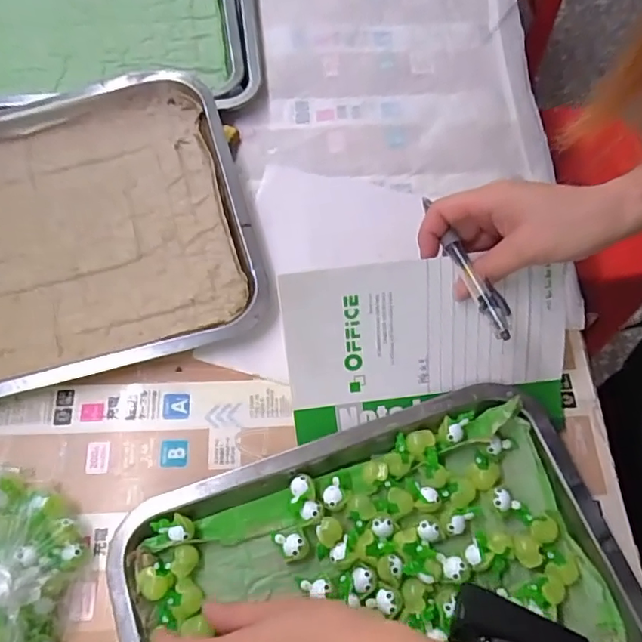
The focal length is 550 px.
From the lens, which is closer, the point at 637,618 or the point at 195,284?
the point at 637,618

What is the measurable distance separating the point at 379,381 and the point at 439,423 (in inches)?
2.05

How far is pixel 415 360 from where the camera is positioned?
1.286 ft

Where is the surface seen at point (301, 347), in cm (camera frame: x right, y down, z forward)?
(-1.4, 2.0, 38.5)

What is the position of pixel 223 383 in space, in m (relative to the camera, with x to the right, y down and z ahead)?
(-0.076, 0.049, 0.419)

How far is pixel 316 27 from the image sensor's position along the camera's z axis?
59.3cm

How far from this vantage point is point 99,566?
35.6 centimetres

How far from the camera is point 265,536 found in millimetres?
363

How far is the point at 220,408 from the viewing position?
40.8 centimetres

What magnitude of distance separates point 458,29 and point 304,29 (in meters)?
0.16

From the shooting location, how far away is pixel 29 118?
493 mm

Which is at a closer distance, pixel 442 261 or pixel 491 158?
pixel 442 261

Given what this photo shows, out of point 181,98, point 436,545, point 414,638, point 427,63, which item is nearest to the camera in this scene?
point 414,638

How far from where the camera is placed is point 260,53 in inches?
22.32

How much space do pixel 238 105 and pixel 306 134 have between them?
0.227 ft

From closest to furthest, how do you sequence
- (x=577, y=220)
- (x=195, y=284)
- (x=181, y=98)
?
(x=577, y=220) → (x=195, y=284) → (x=181, y=98)

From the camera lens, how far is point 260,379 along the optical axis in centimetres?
42.1

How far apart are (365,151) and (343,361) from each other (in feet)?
0.76

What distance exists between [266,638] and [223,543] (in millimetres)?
93

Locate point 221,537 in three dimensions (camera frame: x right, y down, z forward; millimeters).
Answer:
(-68, 148, 360)

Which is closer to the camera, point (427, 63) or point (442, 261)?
point (442, 261)

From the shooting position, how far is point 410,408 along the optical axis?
1.265 feet

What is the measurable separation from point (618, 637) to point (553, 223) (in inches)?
10.15
